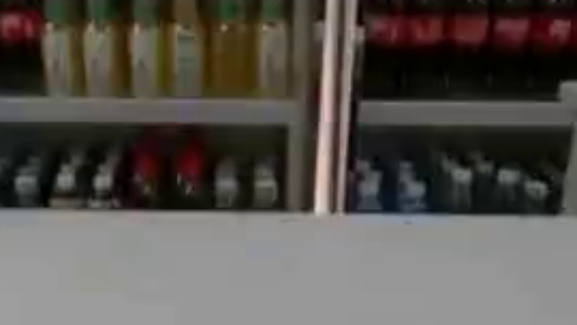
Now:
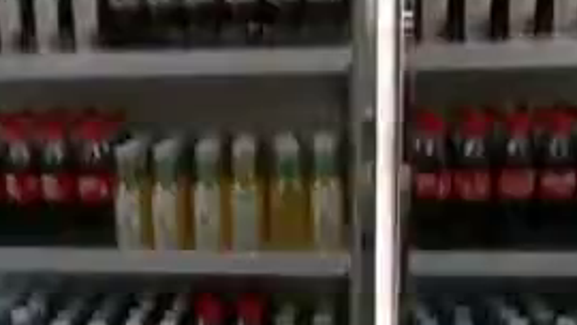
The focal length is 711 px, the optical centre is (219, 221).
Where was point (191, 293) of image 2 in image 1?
[126, 145]
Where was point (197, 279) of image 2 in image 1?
[134, 129]
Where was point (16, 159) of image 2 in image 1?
out of view
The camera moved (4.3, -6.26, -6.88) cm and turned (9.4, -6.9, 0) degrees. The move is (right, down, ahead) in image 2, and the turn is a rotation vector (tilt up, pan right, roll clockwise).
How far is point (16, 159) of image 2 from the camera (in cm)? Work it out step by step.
Match in image 1: out of view, so can't triangulate
Depth by eye ~ 134.5 cm
